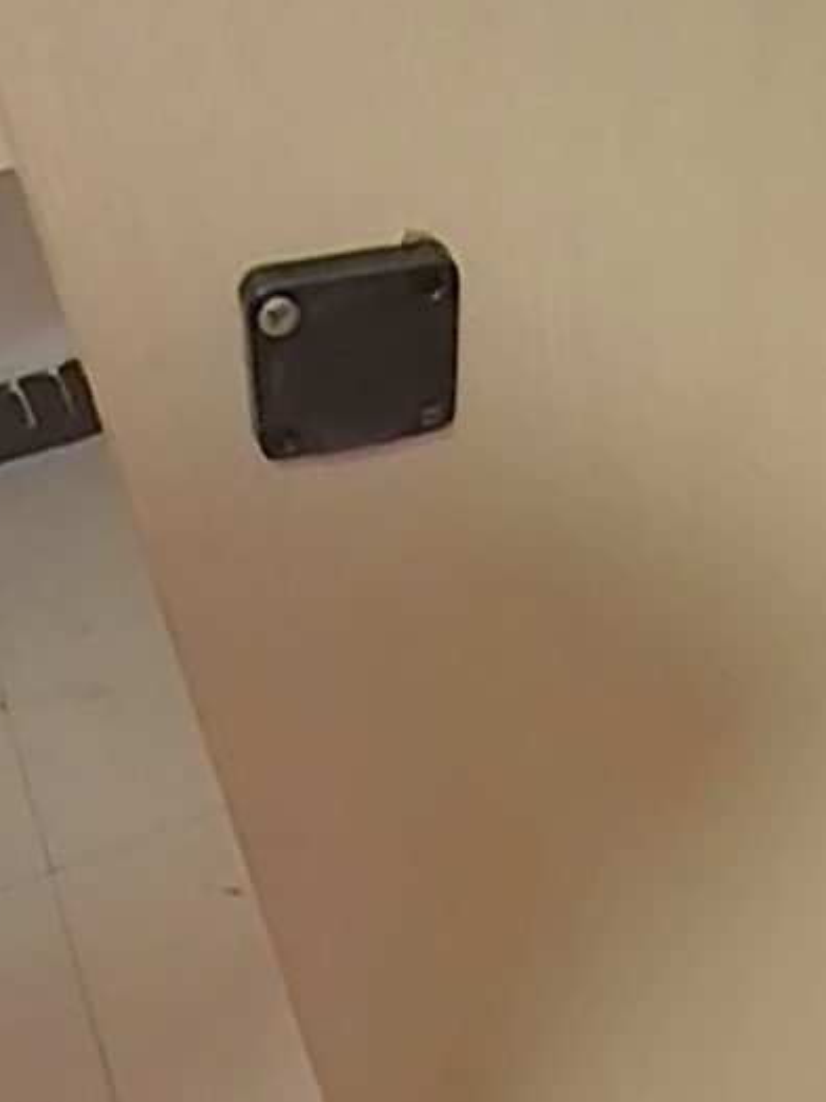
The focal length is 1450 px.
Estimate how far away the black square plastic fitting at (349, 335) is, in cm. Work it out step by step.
Endpoints: (349, 250), (349, 454)
Real span ~ 3.5 cm
Span in the image = 454 - 250 = 204 px
Depth = focal length * real span / span in the image = 1450 * 3.5 / 204 = 24.9 cm
